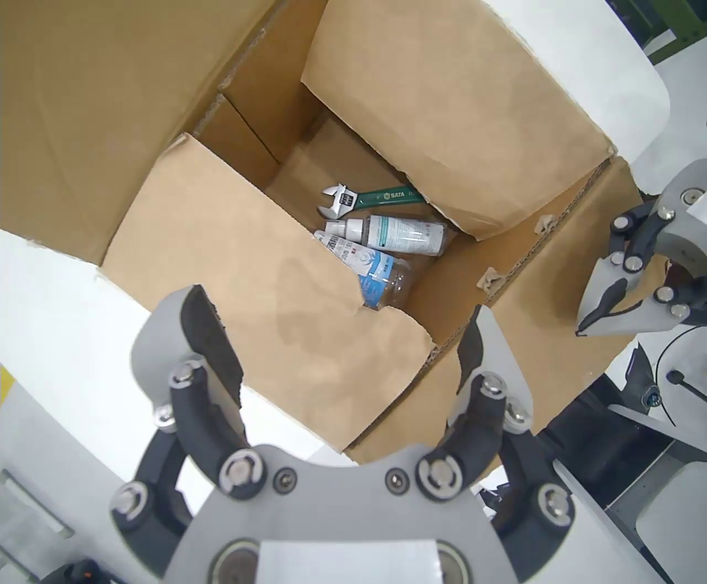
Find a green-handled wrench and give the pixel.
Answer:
[381,196]

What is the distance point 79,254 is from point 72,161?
68 millimetres

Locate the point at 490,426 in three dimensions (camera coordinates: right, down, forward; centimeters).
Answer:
(4.0, 3.5, 7.0)

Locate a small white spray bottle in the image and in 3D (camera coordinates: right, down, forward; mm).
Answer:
(395, 234), at (58, -70, 300)

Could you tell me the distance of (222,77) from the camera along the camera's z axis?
16.8 centimetres

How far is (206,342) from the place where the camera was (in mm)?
95

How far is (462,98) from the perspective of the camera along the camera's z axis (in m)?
0.183

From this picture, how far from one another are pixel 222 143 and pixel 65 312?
0.366 metres

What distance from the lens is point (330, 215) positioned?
0.328 metres

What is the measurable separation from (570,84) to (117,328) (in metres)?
0.670

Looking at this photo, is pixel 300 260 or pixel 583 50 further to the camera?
pixel 583 50

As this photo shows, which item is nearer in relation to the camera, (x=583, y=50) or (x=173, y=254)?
(x=173, y=254)

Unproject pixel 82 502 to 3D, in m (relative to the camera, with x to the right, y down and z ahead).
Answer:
(-1.255, 0.988, 1.116)

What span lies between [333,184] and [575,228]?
0.819 ft

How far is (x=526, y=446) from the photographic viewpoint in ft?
0.241

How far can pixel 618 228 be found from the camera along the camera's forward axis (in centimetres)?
15.1

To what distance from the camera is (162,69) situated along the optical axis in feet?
0.470

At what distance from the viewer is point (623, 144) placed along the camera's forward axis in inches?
11.77

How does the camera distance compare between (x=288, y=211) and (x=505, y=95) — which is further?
(x=288, y=211)

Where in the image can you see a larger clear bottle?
[375, 271]
